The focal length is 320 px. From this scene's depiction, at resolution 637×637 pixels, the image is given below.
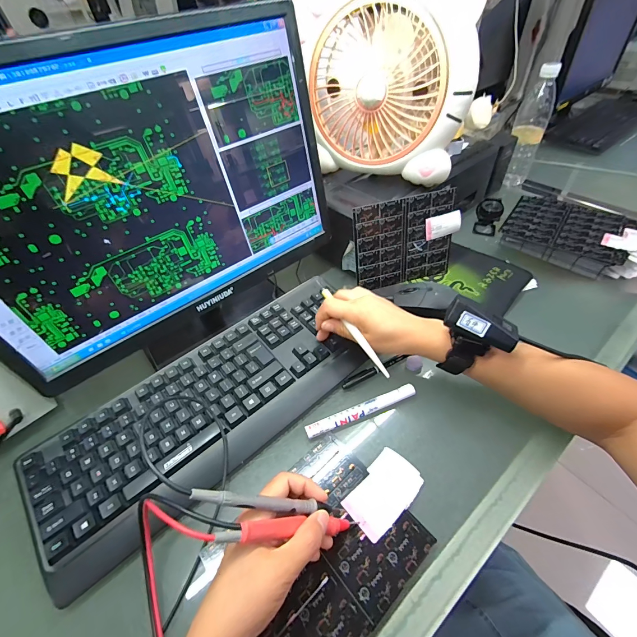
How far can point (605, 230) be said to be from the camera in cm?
54.3

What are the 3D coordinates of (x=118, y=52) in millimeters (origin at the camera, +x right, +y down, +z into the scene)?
(-180, -239, 285)

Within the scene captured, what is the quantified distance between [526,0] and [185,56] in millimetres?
1819

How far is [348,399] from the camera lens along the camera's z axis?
410 millimetres

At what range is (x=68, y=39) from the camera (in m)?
0.263

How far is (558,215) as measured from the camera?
1.903ft

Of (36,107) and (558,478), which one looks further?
(558,478)

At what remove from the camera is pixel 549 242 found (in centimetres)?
53.3

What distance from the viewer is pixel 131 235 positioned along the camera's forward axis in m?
0.352

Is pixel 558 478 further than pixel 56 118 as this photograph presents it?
Yes

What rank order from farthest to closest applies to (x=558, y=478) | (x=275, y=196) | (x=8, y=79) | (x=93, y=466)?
1. (x=558, y=478)
2. (x=275, y=196)
3. (x=93, y=466)
4. (x=8, y=79)

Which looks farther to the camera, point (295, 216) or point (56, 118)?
point (295, 216)

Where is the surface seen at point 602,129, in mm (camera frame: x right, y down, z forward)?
(823, -548, 917)

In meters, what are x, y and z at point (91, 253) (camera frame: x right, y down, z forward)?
(-0.242, -0.070, 0.337)

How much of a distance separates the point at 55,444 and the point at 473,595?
564mm

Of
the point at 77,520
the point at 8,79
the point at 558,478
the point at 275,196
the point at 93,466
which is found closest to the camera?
the point at 8,79

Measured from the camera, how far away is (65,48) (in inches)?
10.40

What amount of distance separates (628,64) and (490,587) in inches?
67.21

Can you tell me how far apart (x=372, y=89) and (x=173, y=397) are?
1.588 feet

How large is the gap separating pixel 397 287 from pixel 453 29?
333 millimetres

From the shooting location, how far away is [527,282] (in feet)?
1.758

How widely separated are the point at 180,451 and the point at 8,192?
0.961 feet

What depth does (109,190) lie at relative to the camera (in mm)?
324
